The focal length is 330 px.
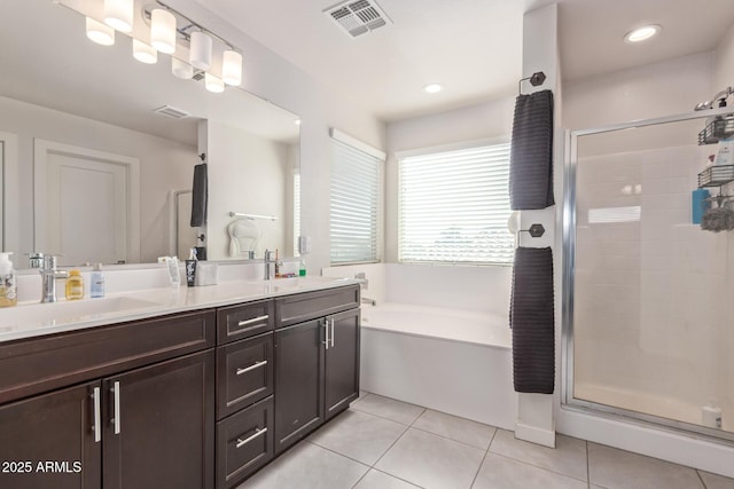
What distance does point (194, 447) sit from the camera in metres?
1.26

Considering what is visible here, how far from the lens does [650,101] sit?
2396mm

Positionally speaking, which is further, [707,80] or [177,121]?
[707,80]

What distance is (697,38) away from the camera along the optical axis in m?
2.08

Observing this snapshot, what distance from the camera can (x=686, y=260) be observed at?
2199 millimetres

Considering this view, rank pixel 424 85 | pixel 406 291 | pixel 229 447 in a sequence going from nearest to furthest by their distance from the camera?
1. pixel 229 447
2. pixel 424 85
3. pixel 406 291

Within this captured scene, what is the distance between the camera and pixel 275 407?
160 centimetres

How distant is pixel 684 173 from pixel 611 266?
0.75 meters

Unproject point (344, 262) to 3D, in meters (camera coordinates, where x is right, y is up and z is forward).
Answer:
(-0.20, -0.16, 2.98)

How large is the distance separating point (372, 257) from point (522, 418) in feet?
6.27

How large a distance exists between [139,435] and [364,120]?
113 inches

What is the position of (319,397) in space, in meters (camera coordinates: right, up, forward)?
(-0.27, -0.86, 1.88)

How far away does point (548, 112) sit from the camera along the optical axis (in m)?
1.80

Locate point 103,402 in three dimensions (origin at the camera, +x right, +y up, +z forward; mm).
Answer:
(-805, -484, 1023)

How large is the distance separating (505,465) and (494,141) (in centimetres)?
244

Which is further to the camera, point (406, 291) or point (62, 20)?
point (406, 291)

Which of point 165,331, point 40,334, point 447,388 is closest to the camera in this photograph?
point 40,334

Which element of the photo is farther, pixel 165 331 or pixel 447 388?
pixel 447 388

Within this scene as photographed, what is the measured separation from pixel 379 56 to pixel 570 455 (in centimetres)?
269

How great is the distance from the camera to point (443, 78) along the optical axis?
2.62 m

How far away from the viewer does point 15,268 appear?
1270 mm

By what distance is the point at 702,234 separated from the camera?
84.0 inches

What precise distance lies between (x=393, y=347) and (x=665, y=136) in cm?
236
